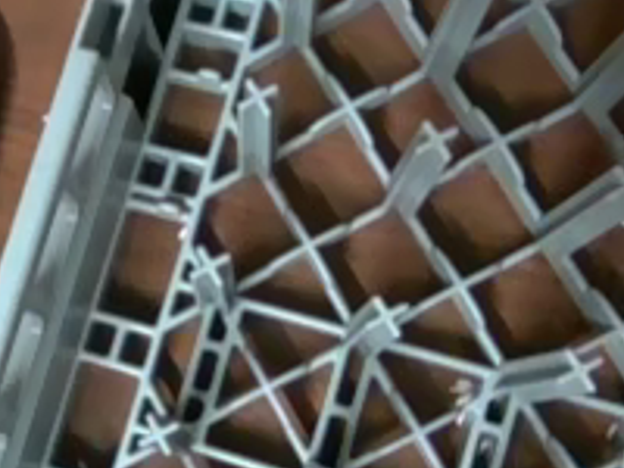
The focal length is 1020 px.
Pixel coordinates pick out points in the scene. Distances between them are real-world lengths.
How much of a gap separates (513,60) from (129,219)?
0.501ft

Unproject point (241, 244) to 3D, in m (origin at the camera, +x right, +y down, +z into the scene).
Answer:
(-0.027, 0.004, 0.391)

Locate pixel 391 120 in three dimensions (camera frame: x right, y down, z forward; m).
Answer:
(0.027, -0.042, 0.404)

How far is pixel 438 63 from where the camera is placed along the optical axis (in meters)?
0.385

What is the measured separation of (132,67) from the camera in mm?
359

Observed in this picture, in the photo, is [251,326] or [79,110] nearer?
[79,110]

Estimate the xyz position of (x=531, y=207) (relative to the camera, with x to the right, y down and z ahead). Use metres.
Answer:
(0.074, -0.009, 0.393)

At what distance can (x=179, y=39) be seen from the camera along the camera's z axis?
1.299 ft

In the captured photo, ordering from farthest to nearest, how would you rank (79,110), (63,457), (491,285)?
(491,285), (63,457), (79,110)

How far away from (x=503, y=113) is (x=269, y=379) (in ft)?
0.431

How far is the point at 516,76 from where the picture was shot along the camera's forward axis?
408mm

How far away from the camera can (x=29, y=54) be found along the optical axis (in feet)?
1.337

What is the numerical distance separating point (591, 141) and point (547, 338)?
0.241 feet

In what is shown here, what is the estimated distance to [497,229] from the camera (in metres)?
0.398

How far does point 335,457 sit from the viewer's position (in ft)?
1.222

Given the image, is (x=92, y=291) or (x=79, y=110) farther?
(x=92, y=291)

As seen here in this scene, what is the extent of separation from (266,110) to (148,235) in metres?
0.095

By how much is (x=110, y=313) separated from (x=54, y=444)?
5.4cm

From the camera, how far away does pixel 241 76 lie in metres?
0.395

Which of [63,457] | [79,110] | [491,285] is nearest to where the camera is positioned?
[79,110]

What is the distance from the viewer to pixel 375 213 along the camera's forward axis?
0.387 metres

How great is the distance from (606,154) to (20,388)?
0.227 metres
